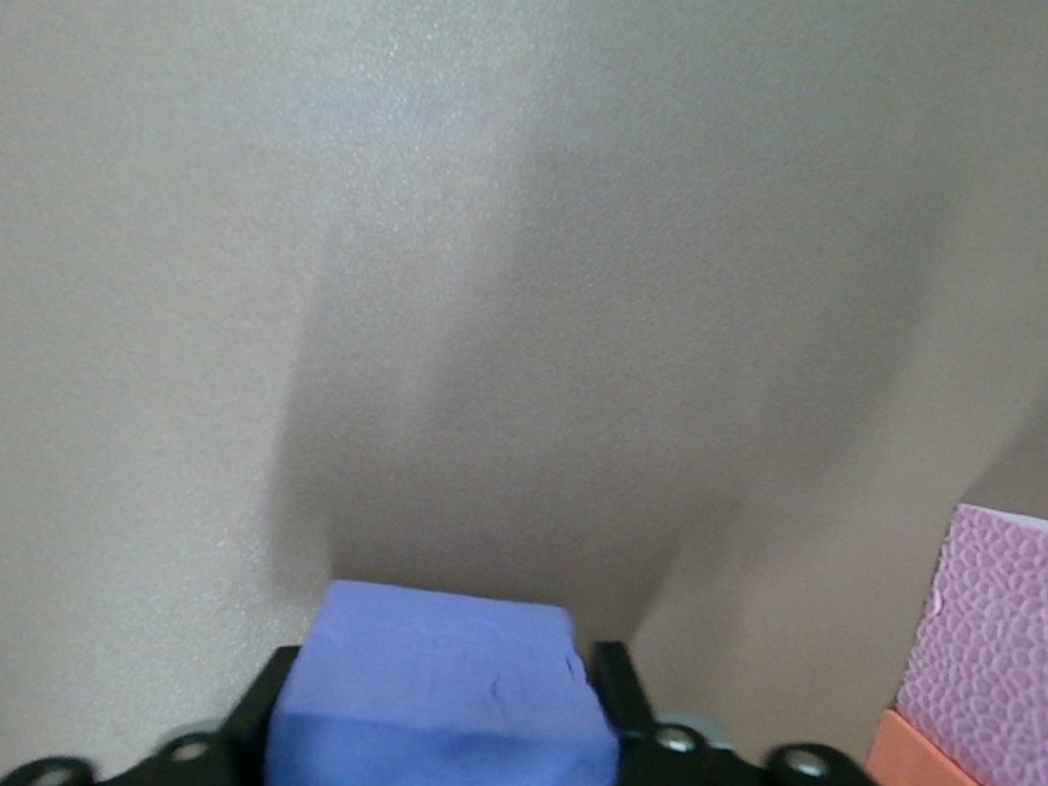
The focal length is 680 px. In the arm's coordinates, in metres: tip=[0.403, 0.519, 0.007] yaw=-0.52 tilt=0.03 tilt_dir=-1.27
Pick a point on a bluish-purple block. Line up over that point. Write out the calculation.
Bluish-purple block: at (440, 713)
Spot straight below the gripper: (451, 665)
Gap right in the image ~ 0.000 m
Gap up in the image ~ 0.015 m (as if seen from straight overhead; perspective puts the point's pixel below the landing spot)
Image right, in the arm's axes = (cos(yaw), sin(yaw)) = (cos(-0.52), sin(-0.52)) = (0.868, -0.497)
Image up, in the arm's axes = (-sin(yaw), cos(yaw)) = (0.497, 0.868)
Move = gap right * image right + gap up * image up = 0.000 * (0.868, -0.497) + 0.015 * (0.497, 0.868) = (0.007, 0.013) m
New position = tip + move = (0.403, 0.519) + (0.007, 0.013) = (0.410, 0.532) m
Distance to move = sqrt(0.007**2 + 0.013**2) = 0.015 m
Already lined up (within 0.02 m)? 0.015 < 0.02, so yes
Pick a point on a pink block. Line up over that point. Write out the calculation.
Pink block: at (972, 694)
Spot straight below the gripper: (451, 665)
Gap right in the image ~ 0.126 m
Gap up in the image ~ -0.006 m
Image right, in the arm's axes = (cos(yaw), sin(yaw)) = (cos(-0.52), sin(-0.52)) = (0.868, -0.497)
Image up, in the arm's axes = (-sin(yaw), cos(yaw)) = (0.497, 0.868)
Move = gap right * image right + gap up * image up = 0.126 * (0.868, -0.497) + (-0.006) * (0.497, 0.868) = (0.106, -0.068) m
New position = tip + move = (0.403, 0.519) + (0.106, -0.068) = (0.509, 0.451) m
Distance to move = sqrt(0.106**2 + (-0.068)**2) = 0.126 m
Already lined up (within 0.02 m)? 0.126 >= 0.02, so no
